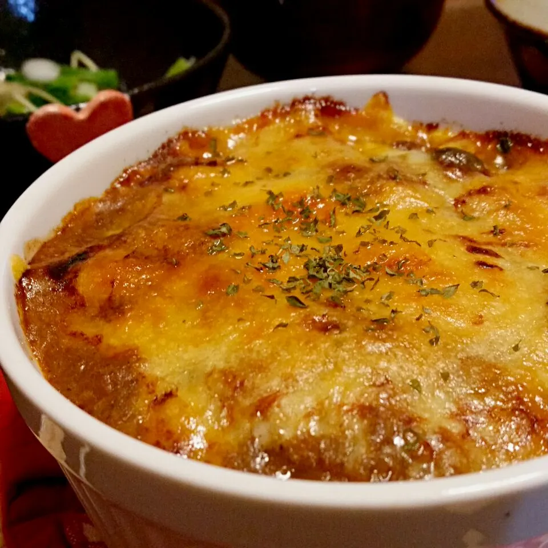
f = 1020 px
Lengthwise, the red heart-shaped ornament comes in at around 2.7 cm.
